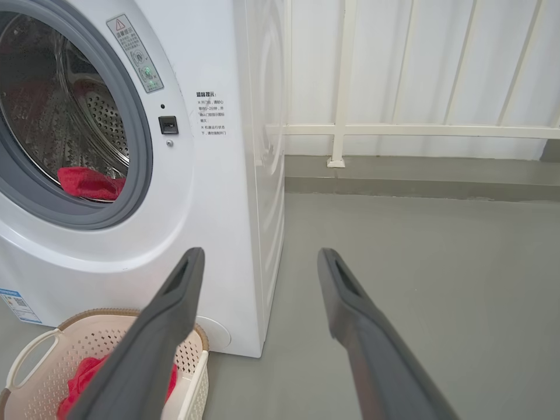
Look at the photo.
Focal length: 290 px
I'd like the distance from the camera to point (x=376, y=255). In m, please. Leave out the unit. 0.880
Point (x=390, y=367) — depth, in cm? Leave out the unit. 6.4
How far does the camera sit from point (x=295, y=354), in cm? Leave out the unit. 59.9
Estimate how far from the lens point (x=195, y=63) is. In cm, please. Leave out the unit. 29.5
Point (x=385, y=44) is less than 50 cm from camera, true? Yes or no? No.
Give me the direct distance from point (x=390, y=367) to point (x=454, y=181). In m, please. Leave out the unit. 1.273
